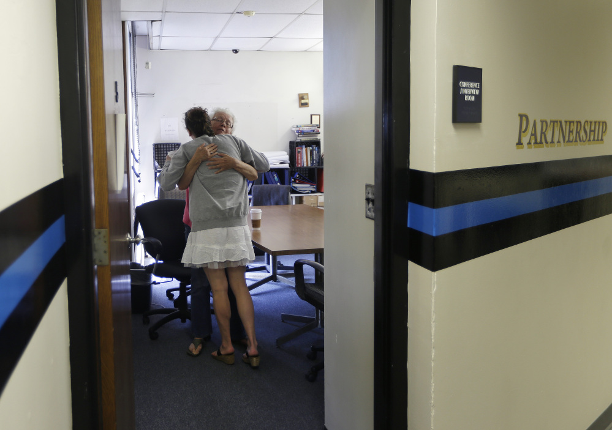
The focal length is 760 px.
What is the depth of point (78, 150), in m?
2.96
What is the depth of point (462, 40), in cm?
321.4
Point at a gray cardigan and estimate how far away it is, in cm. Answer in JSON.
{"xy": [214, 187], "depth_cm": 463.0}
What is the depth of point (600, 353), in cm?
414.2
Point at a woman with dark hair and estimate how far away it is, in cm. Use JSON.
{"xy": [220, 226], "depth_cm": 465.1}
